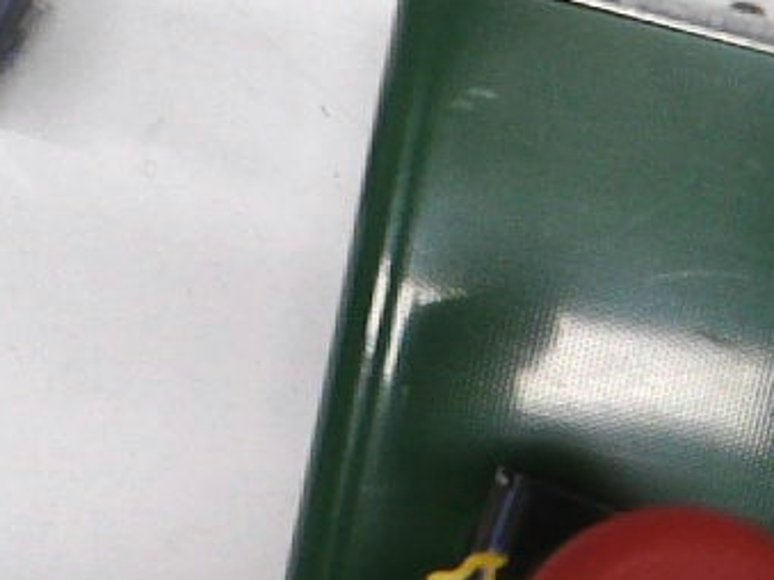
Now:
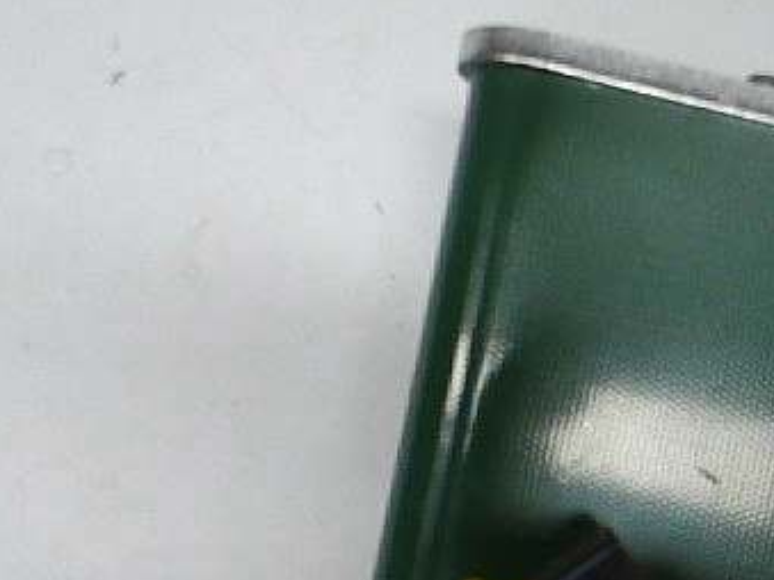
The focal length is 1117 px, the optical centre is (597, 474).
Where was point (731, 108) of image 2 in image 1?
[632, 10]
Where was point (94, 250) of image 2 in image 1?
[56, 148]
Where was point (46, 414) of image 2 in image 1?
[14, 302]
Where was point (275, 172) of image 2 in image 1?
[225, 77]
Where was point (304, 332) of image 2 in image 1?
[255, 229]
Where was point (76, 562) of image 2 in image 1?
[45, 441]
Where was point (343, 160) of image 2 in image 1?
[290, 67]
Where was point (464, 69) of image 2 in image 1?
out of view
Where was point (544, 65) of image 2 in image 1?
out of view
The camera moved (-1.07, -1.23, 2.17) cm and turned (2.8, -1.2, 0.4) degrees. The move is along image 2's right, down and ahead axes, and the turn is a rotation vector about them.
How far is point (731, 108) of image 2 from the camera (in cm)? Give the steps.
Same point in image 1: (632, 10)
Lens distortion: small
With the camera's turn undone = (632, 10) rotated by (-2.8, 1.2, -0.4) degrees = (652, 72)
Shift in x = 652 - 731 = -79 px
Pixels from centre = 652 - 597 = 55 px
Depth = (focal length * move right - pixels from centre * move ahead) / shift = (1117 * (-1.07) - 55 * 2.17) / (-79) = (-1195.19 - 119.35) / (-79) = -1314.54 / (-79) = 16.6 cm
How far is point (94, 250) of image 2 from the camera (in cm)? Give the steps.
Same point in image 1: (56, 148)
Lens distortion: small
With the camera's turn undone = (56, 148) rotated by (-2.8, 1.2, -0.4) degrees = (89, 213)
Shift in y = 213 - 250 = -37 px
Pixels from centre = 213 - 474 = -261 px
Depth = (focal length * move down - pixels from centre * move ahead) / shift = (1117 * (-1.23) - (-261) * 2.17) / (-37) = (-1373.91 - (-566.37)) / (-37) = -807.54 / (-37) = 21.8 cm
